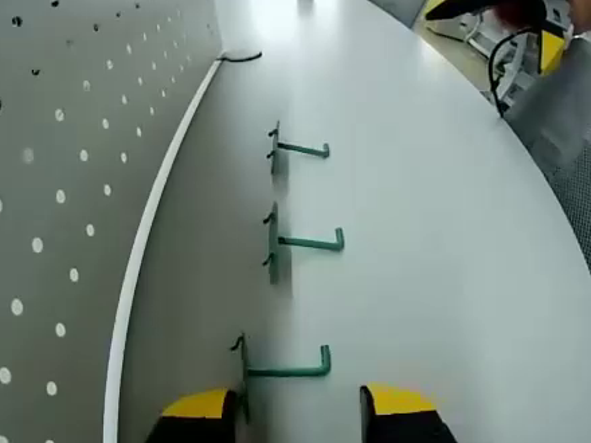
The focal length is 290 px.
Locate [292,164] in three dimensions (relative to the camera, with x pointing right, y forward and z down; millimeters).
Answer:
(-2, 202, -41)

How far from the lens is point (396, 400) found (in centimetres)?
8.2

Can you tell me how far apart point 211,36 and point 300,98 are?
16.6 centimetres

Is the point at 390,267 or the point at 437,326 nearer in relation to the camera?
the point at 437,326

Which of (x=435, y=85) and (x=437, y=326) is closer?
(x=437, y=326)

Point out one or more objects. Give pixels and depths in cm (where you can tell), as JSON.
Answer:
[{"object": "white table", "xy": [453, 239], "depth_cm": 16.3}, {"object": "pegboard", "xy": [10, 159]}]

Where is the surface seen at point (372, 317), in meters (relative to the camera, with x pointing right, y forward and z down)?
(0.040, 0.135, 0.048)

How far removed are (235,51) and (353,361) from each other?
0.42 m

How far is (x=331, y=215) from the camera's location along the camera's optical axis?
0.17 meters

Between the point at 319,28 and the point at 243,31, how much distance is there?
0.14m

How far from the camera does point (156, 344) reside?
126mm

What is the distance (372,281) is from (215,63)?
331 millimetres

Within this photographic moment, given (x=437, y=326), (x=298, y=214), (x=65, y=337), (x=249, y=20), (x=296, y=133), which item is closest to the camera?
(x=65, y=337)

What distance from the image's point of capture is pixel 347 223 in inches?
6.71

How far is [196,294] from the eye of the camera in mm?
144

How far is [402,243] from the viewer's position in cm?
16.1

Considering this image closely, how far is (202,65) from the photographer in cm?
27.4

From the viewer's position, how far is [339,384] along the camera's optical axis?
0.12 meters
